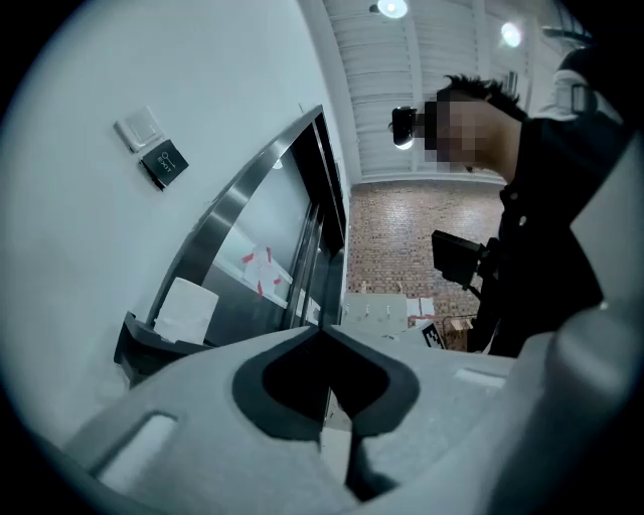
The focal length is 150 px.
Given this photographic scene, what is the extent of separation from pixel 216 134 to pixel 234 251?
0.496 meters

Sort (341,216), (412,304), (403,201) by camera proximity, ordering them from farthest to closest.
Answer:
(403,201), (341,216), (412,304)

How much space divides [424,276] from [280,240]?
100.50 inches

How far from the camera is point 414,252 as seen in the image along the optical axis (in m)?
2.758

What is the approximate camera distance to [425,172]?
422.0cm

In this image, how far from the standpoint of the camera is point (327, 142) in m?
1.716

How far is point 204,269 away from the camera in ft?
1.003

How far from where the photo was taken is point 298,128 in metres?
0.814

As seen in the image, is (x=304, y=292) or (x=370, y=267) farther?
(x=370, y=267)

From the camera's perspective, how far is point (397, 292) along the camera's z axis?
7.839 ft

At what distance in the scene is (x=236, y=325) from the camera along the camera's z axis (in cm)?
63.5

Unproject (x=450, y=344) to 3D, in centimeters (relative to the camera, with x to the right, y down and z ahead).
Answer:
(184.2, 131.2, 163.4)

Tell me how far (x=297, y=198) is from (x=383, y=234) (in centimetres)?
242.2

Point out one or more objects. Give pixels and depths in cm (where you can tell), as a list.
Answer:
- roll (186, 309): 19.7 cm
- holder (136, 347)

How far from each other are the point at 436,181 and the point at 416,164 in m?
0.874

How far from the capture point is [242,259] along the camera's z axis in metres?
0.709

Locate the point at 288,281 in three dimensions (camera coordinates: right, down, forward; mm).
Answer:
(-279, 208, 1162)
